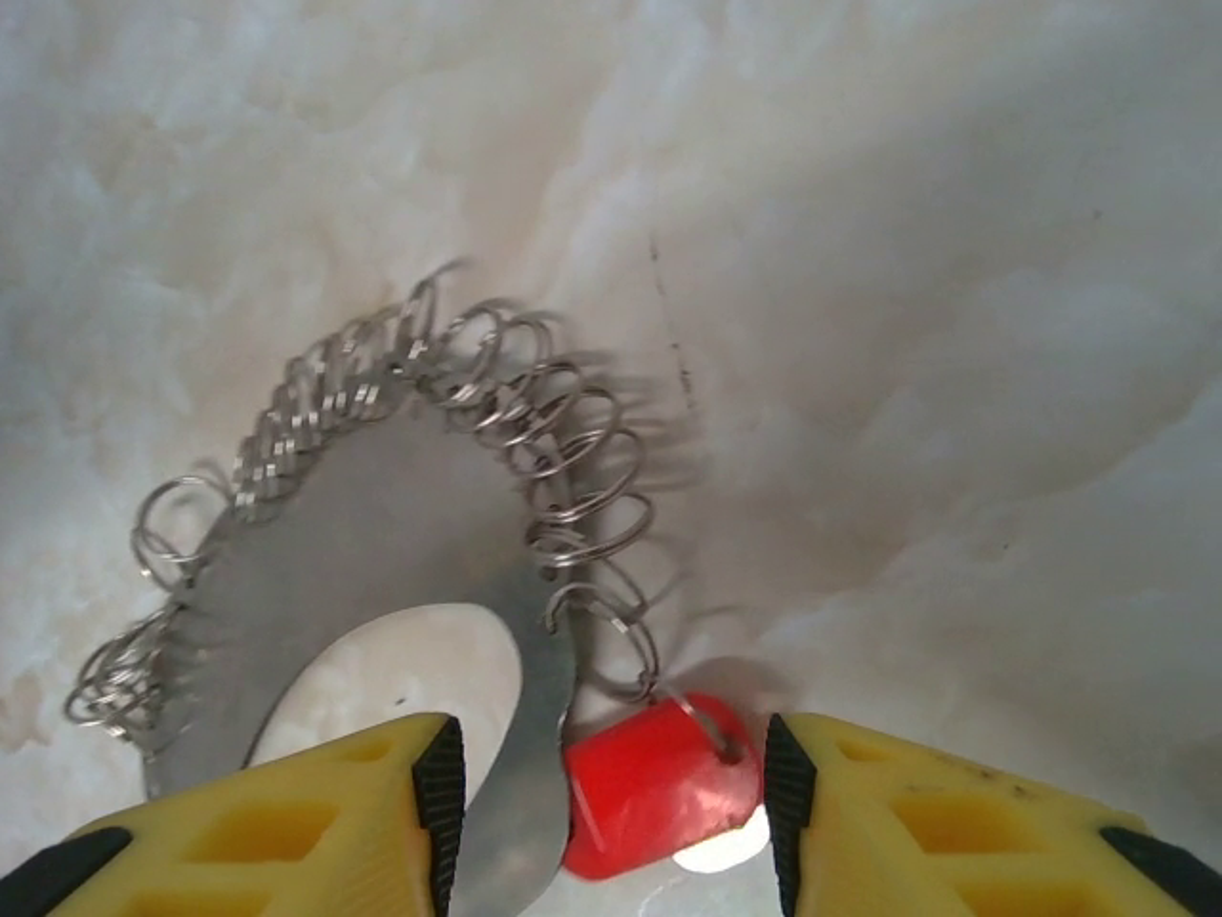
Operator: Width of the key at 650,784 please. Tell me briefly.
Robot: Roughly 2.2 centimeters.
